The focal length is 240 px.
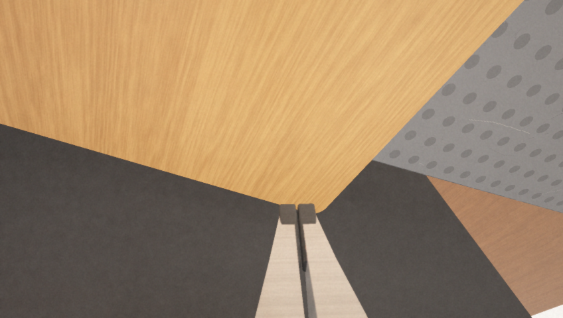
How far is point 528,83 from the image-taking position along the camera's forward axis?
6.89 inches

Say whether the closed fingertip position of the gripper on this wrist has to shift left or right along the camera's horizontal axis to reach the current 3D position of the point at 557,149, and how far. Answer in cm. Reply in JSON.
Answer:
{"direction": "right", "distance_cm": 24.3}

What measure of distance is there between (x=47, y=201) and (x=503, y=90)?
514mm

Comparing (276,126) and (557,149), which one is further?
(557,149)

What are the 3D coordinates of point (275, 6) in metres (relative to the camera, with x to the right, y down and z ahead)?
(-0.003, -0.086, 0.136)

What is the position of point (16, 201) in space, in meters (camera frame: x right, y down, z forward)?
(-0.343, 0.055, 0.311)

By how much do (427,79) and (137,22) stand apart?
0.617 feet

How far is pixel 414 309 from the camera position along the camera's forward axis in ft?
1.311

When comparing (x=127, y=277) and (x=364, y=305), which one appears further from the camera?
(x=364, y=305)

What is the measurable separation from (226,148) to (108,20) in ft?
0.349

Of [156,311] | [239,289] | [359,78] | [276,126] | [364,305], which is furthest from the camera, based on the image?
[364,305]

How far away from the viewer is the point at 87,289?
270 mm

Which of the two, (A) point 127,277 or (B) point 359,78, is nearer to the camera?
(B) point 359,78

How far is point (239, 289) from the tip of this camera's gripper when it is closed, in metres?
0.264

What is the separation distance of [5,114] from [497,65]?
344mm

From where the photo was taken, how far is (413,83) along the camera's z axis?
6.67 inches

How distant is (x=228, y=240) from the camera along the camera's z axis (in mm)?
375

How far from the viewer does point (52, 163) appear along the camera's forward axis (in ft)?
1.205

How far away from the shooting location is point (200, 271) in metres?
0.326

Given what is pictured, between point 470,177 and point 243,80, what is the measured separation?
0.769 ft

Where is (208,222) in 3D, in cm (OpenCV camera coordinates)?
(-11.8, 10.3, 38.5)

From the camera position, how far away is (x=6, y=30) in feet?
0.447

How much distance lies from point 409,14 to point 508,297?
0.651 meters

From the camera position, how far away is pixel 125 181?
0.388 metres

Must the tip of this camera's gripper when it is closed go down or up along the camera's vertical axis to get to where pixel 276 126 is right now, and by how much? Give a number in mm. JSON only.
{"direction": "up", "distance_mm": 51}

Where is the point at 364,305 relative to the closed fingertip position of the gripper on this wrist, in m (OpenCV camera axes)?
(0.121, 0.203, 0.252)

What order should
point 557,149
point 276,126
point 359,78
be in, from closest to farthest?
point 359,78 → point 276,126 → point 557,149
